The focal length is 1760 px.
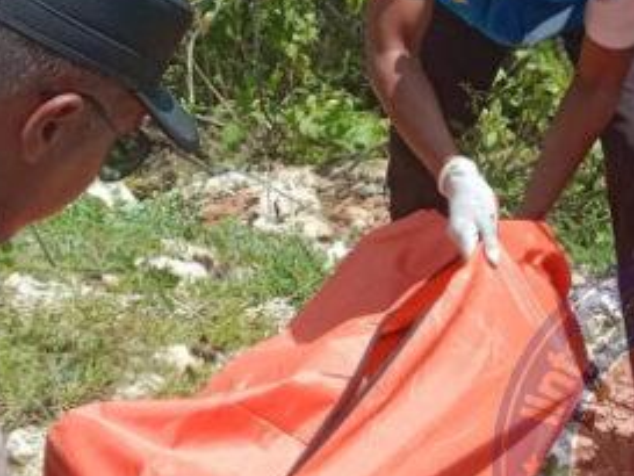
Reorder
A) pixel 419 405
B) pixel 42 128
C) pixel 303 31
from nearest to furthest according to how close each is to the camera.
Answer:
pixel 42 128 < pixel 419 405 < pixel 303 31

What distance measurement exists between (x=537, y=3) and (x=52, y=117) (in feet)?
5.68

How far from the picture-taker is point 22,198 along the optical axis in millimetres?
1593

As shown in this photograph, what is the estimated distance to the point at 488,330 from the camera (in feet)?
9.40

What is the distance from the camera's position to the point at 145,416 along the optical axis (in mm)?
2778

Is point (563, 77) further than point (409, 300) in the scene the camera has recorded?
Yes

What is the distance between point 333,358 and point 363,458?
0.28 m

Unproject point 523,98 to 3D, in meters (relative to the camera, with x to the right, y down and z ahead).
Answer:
(0.52, -0.35, 4.43)

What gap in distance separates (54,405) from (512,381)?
1.05 meters

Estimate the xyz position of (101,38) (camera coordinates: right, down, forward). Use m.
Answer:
(-0.20, -0.18, 1.58)

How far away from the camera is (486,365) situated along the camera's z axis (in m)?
2.84

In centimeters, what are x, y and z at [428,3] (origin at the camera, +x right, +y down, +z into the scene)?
(20, -41, 312)

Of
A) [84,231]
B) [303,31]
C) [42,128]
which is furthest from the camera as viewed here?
[303,31]

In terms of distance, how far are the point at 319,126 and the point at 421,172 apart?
1425mm

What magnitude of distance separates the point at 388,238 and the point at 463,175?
0.19m

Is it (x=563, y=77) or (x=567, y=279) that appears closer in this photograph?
(x=567, y=279)

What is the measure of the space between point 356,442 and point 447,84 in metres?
0.97

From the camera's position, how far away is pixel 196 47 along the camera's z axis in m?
4.98

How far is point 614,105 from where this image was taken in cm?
316

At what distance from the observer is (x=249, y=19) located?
505 centimetres

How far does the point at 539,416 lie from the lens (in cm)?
298

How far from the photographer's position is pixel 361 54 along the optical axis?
16.5 ft

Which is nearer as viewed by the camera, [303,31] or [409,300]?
[409,300]
